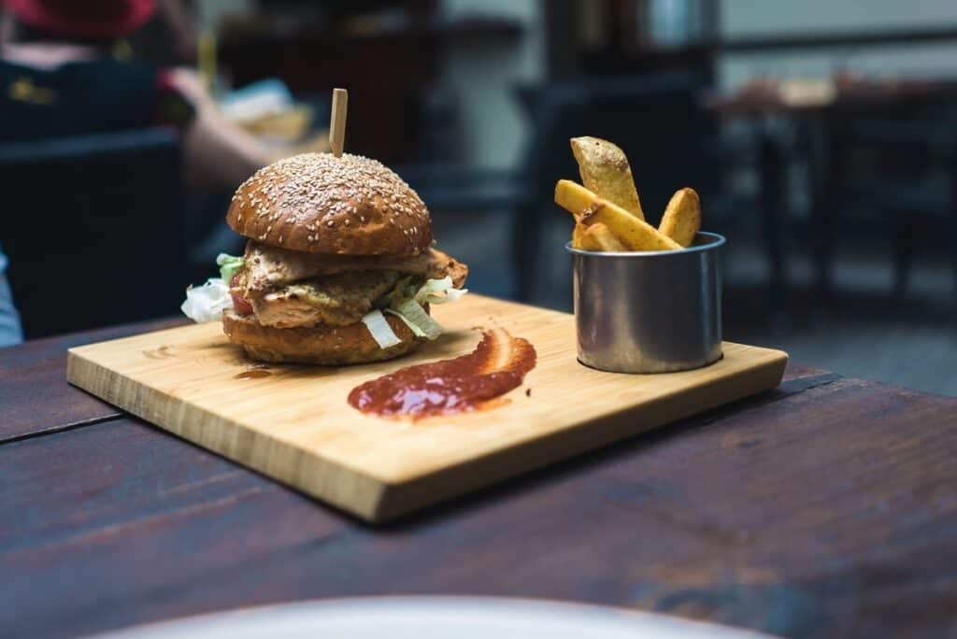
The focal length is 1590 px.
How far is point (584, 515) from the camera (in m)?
0.652
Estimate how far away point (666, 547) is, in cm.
62.2
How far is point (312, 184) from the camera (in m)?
0.846
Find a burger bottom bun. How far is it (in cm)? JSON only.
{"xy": [315, 342], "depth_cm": 82.1}
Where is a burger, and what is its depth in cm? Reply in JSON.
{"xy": [328, 264], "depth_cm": 84.0}
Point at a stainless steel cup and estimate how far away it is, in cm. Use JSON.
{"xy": [648, 307], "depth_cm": 76.9}
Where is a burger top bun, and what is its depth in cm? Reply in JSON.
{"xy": [331, 206], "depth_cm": 83.1}
